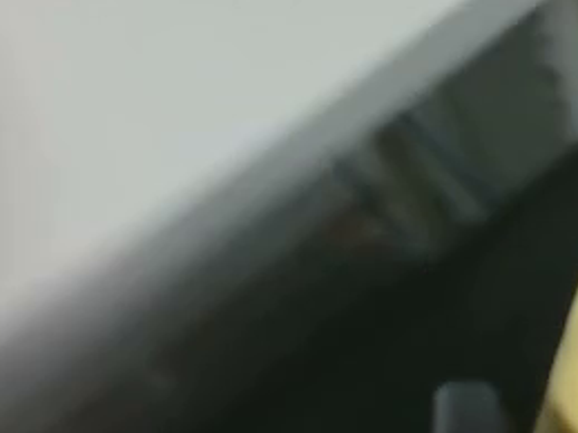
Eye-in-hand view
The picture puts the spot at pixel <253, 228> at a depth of 29.7 inches.
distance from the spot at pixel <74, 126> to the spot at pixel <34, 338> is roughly 6.1 inches
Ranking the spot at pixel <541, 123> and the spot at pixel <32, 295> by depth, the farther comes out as the spot at pixel <541, 123>.
